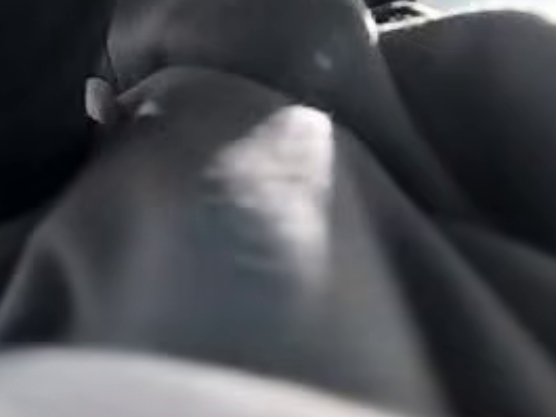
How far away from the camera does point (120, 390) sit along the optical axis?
0.064 metres

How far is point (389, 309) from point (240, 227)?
18 millimetres

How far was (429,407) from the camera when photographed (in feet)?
0.223

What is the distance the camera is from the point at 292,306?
0.068 meters

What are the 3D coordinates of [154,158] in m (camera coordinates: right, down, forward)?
(-0.014, -0.006, 0.075)

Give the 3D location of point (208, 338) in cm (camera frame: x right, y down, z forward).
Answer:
(-0.7, 1.3, 6.6)

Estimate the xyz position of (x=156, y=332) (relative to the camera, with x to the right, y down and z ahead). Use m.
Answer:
(-0.012, 0.013, 0.066)

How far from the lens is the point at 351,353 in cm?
6.7

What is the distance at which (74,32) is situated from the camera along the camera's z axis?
0.211ft

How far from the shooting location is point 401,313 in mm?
72

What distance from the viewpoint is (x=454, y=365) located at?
0.233 ft

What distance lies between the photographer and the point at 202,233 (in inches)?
2.72

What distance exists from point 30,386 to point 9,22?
0.119ft

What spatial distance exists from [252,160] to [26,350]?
3.3cm

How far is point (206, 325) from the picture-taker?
6.6 cm

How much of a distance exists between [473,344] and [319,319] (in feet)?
0.056
